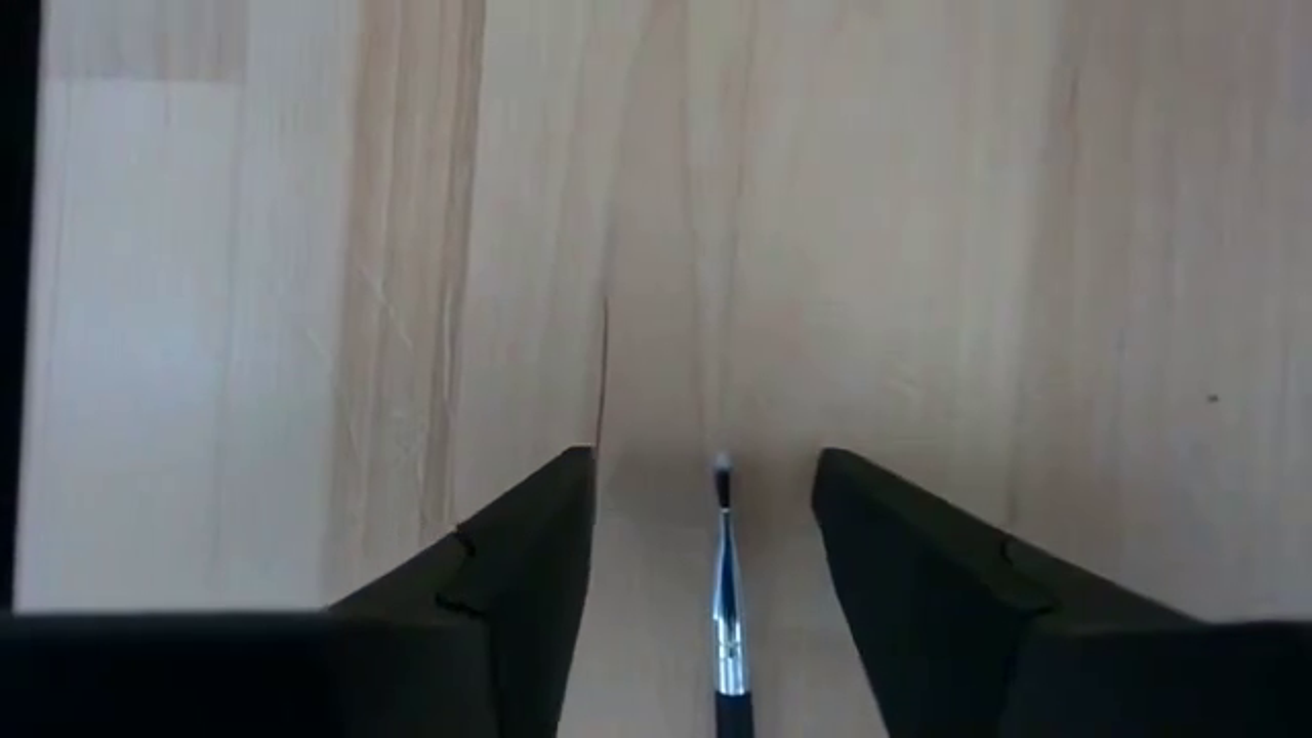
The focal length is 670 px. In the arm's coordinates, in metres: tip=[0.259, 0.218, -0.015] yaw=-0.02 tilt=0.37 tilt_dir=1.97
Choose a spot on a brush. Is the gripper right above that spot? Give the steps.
Brush: pixel (726, 595)
Spot straight below the gripper: (717, 476)
Gap right in the image: about 0.001 m
Gap up in the image: about -0.020 m
Image right, in the arm's axes = (cos(yaw), sin(yaw)) = (cos(-0.02), sin(-0.02)) = (1.000, -0.020)
Image up, in the arm's axes = (-sin(yaw), cos(yaw)) = (0.020, 1.000)
Move = gap right * image right + gap up * image up = 0.001 * (1.000, -0.020) + (-0.020) * (0.020, 1.000) = (0.001, -0.020) m
New position = tip + move = (0.259, 0.218) + (0.001, -0.020) = (0.260, 0.198) m
Length of the move = sqrt(0.001^2 + (-0.020)^2) = 0.02002 m
Lined up (within 0.02 m)? 0.02002 >= 0.02, so no
